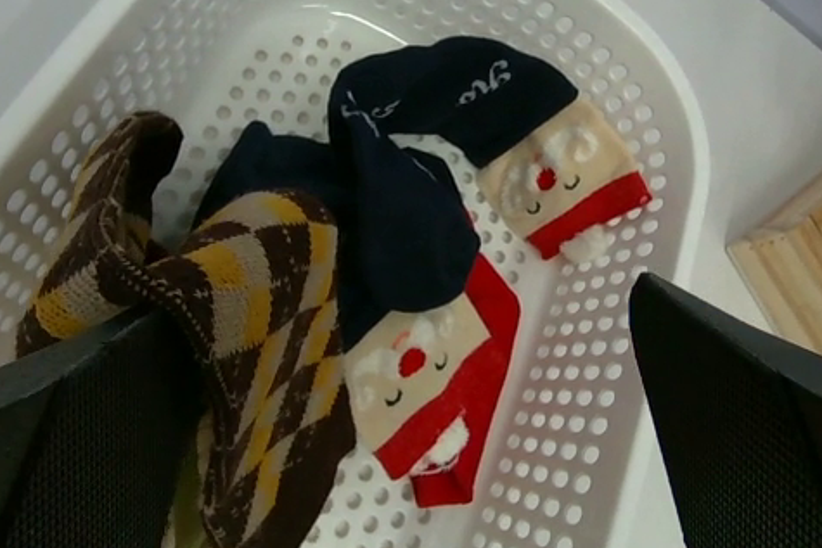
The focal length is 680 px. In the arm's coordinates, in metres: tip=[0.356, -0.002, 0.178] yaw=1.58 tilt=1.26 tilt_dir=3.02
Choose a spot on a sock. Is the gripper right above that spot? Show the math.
Sock: at (559, 172)
Spot straight below the gripper: (284, 378)
Offset right in the image ~ 0.110 m
Offset up in the image ~ 0.092 m
Image right, in the arm's axes = (cos(yaw), sin(yaw)) = (cos(1.58), sin(1.58)) = (-0.009, 1.000)
Image up, in the arm's axes = (-sin(yaw), cos(yaw)) = (-1.000, -0.009)
Move = offset right * image right + offset up * image up = 0.110 * (-0.009, 1.000) + 0.092 * (-1.000, -0.009) = (-0.093, 0.109) m
New position = tip + move = (0.356, -0.002) + (-0.093, 0.109) = (0.263, 0.107) m
Length of the move = sqrt((-0.093)**2 + 0.109**2) = 0.143 m
Lined up (within 0.02 m)? 0.143 >= 0.02, so no
